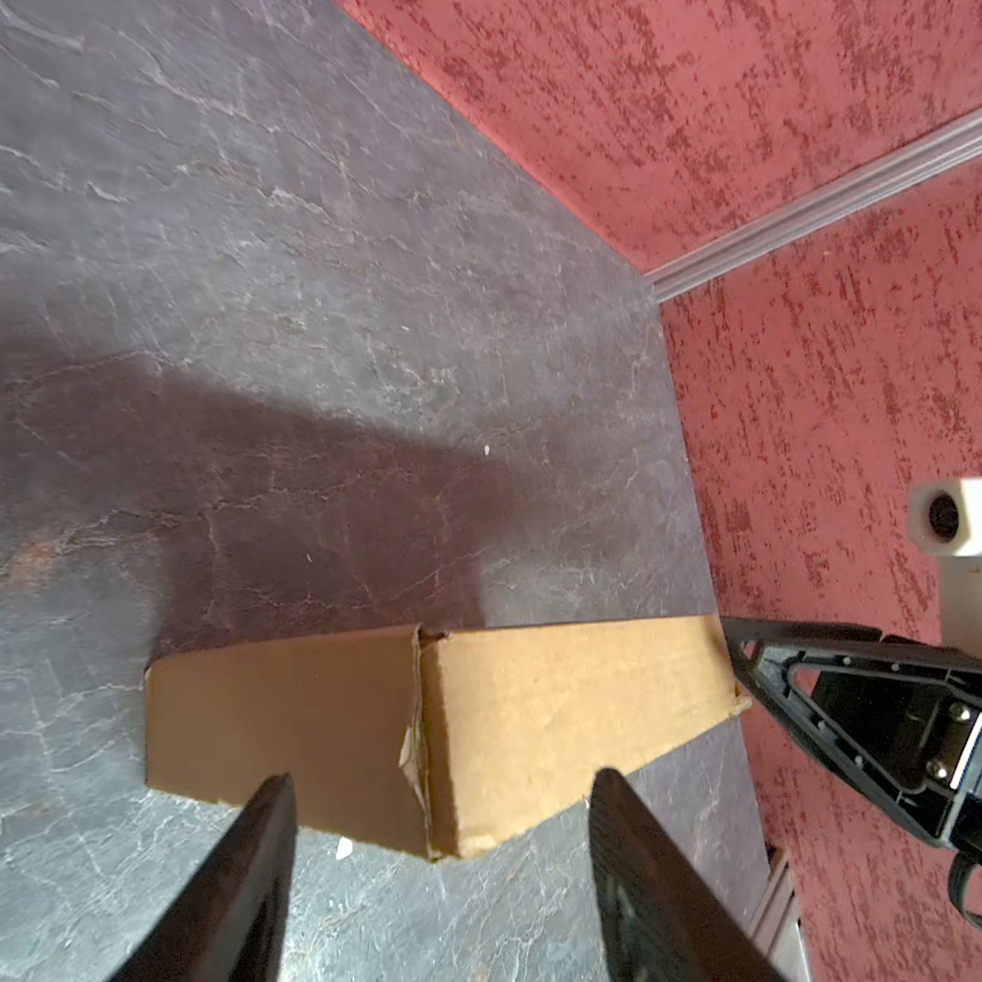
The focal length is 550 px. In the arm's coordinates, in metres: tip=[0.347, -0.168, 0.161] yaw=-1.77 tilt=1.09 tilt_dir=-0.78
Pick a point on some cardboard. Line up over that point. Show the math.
Cardboard: at (440, 738)
Going straight down, the gripper lands at: (116, 765)
Error right in the picture: about 0.020 m
Error up in the picture: about 0.009 m
Picture right, in the arm's axes = (cos(yaw), sin(yaw)) = (cos(-1.77), sin(-1.77)) = (-0.198, -0.980)
Picture up, in the arm's axes = (-sin(yaw), cos(yaw)) = (0.980, -0.198)
Move = error right * picture right + error up * picture up = 0.020 * (-0.198, -0.980) + 0.009 * (0.980, -0.198) = (0.005, -0.021) m
Target = tip + move = (0.347, -0.168) + (0.005, -0.021) = (0.352, -0.189) m
Length of the move = sqrt(0.005^2 + (-0.021)^2) = 0.022 m
Already lined up (within 0.02 m)? 0.022 >= 0.02, so no
